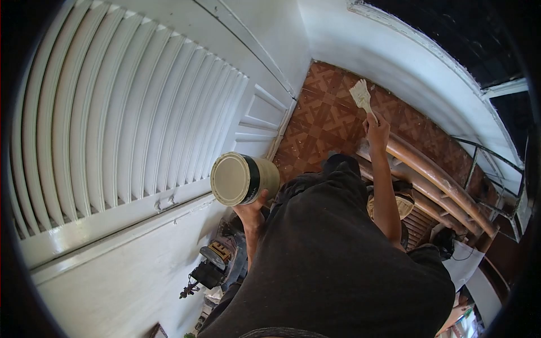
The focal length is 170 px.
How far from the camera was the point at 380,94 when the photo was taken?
113.6 centimetres

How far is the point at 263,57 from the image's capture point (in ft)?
2.041

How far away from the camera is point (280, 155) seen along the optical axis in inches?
57.29

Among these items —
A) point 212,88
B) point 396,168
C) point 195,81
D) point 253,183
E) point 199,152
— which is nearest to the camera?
point 253,183

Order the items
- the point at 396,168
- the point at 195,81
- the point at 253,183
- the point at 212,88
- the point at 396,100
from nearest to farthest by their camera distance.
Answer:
1. the point at 253,183
2. the point at 195,81
3. the point at 212,88
4. the point at 396,168
5. the point at 396,100

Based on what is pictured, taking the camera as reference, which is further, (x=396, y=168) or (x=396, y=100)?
(x=396, y=100)

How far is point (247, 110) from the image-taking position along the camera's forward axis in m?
0.748

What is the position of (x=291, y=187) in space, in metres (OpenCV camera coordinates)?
(0.054, 0.063, 0.560)

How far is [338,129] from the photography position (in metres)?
1.298

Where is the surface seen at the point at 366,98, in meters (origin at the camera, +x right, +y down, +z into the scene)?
(0.278, -0.209, 0.443)

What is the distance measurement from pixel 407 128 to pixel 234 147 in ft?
4.411

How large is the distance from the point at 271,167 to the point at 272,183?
0.038 metres

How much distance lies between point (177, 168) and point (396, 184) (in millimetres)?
1057

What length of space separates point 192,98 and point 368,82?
140.9 cm

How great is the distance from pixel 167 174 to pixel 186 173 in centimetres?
8.9

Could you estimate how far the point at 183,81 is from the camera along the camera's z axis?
0.353 metres

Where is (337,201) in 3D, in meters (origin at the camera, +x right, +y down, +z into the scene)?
(0.139, 0.075, 0.360)

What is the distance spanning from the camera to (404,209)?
0.747 metres

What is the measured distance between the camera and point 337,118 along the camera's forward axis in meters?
1.288

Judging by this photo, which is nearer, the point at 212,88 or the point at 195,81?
the point at 195,81

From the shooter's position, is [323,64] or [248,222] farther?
[323,64]

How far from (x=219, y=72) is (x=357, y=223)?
0.537m

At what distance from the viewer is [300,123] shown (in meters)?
1.376
